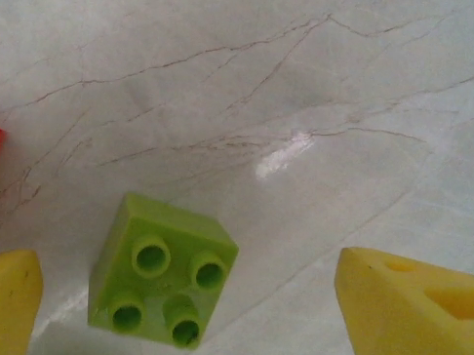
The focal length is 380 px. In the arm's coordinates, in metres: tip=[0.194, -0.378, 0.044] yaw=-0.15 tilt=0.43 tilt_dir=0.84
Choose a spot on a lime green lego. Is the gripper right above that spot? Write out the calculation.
Lime green lego: at (167, 256)
Where the gripper would land: (184, 262)
Error right in the image ~ -0.004 m
Error up in the image ~ 0.002 m
Image right, in the arm's axes = (cos(yaw), sin(yaw)) = (cos(-0.15), sin(-0.15)) = (0.989, -0.149)
Image up, in the arm's axes = (-sin(yaw), cos(yaw)) = (0.149, 0.989)
Move = error right * image right + error up * image up = -0.004 * (0.989, -0.149) + 0.002 * (0.149, 0.989) = (-0.004, 0.003) m
New position = tip + move = (0.194, -0.378) + (-0.004, 0.003) = (0.190, -0.375) m
Length of the move = sqrt((-0.004)**2 + 0.003**2) = 0.005 m
Lined up (within 0.02 m)? 0.005 < 0.02, so yes
